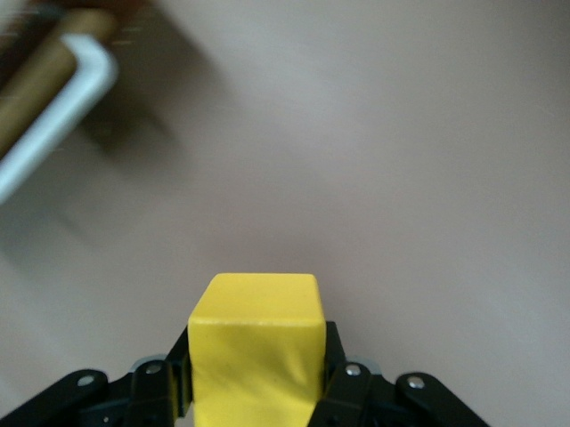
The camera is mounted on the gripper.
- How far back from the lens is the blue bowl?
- No blue bowl in this image
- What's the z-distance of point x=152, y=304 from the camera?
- Around 42cm
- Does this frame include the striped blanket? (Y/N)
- N
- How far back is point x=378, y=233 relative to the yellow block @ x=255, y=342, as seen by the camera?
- Around 27cm
